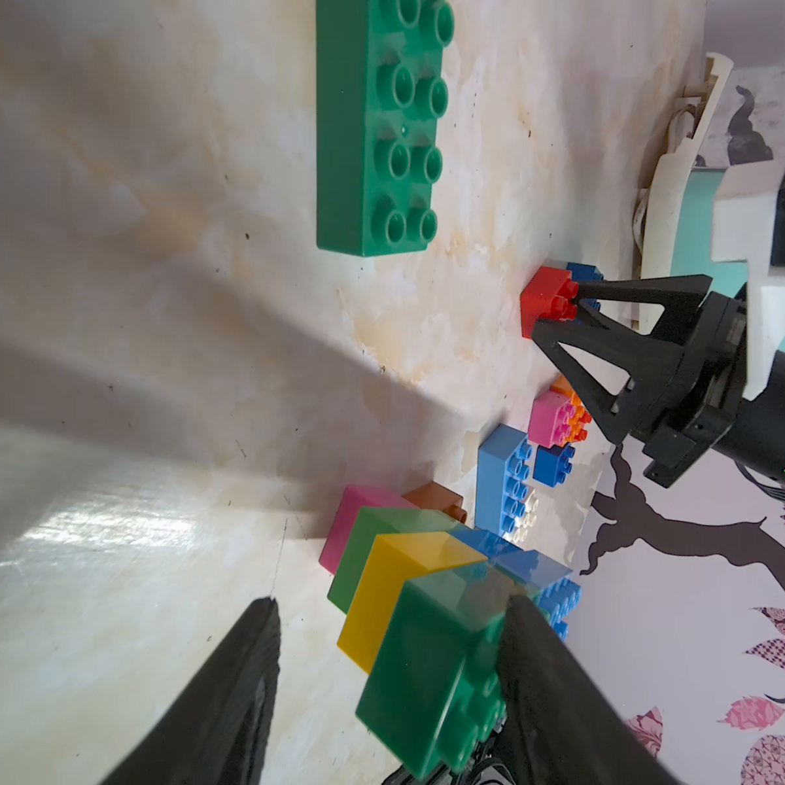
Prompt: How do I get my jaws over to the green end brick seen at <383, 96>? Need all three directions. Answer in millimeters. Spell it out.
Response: Left by zero millimetres; up by ninety-seven millimetres; forward by sixty-four millimetres

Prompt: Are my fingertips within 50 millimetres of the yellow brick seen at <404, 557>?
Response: Yes

